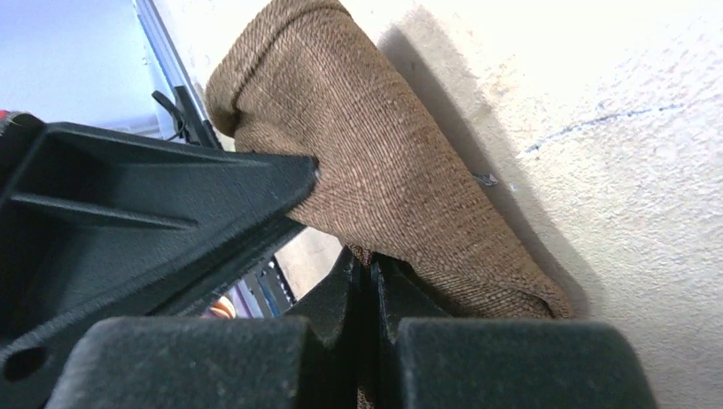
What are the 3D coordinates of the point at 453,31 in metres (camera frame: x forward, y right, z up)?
(0.105, 0.025, 0.047)

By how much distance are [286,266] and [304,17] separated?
239 mm

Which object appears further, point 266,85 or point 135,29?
point 135,29

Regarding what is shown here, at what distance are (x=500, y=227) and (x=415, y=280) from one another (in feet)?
0.089

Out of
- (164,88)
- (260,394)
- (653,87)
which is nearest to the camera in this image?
(260,394)

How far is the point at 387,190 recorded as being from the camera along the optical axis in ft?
0.320

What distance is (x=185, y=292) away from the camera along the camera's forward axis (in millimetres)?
105

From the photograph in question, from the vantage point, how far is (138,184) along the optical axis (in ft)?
0.383

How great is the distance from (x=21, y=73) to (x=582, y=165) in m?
0.705

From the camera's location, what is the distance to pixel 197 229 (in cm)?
10.5

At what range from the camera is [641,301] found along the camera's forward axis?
0.274ft

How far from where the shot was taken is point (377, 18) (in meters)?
0.130

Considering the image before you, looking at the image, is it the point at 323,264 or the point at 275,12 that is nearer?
the point at 275,12

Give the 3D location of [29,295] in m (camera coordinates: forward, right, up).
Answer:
(0.103, -0.089, -0.024)

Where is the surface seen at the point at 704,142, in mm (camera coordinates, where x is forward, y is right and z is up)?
(66, 61, 11)

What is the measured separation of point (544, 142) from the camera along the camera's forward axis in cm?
9.2

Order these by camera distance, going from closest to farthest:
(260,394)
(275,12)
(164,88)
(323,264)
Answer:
(260,394)
(275,12)
(323,264)
(164,88)

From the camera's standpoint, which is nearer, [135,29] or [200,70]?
[200,70]

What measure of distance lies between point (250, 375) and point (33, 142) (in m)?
0.120

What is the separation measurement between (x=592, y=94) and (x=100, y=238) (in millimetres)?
131

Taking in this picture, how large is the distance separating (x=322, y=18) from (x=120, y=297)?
88 mm

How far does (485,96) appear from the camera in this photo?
103 mm

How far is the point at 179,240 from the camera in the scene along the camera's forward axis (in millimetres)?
105
